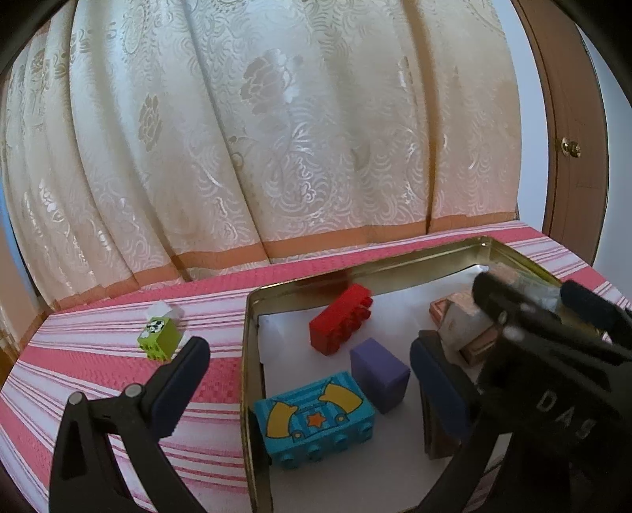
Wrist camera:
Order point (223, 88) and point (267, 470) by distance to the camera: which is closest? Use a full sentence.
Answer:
In the comparison between point (223, 88) and point (267, 470), the closer to the camera is point (267, 470).
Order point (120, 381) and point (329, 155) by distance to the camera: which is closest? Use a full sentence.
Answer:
In the comparison between point (120, 381) and point (329, 155), the closer to the camera is point (120, 381).
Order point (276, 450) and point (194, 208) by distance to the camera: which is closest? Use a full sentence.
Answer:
In the comparison between point (276, 450) and point (194, 208), the closer to the camera is point (276, 450).
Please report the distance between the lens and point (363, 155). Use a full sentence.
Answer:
Relative to the camera, point (363, 155) sits at a depth of 317 mm.
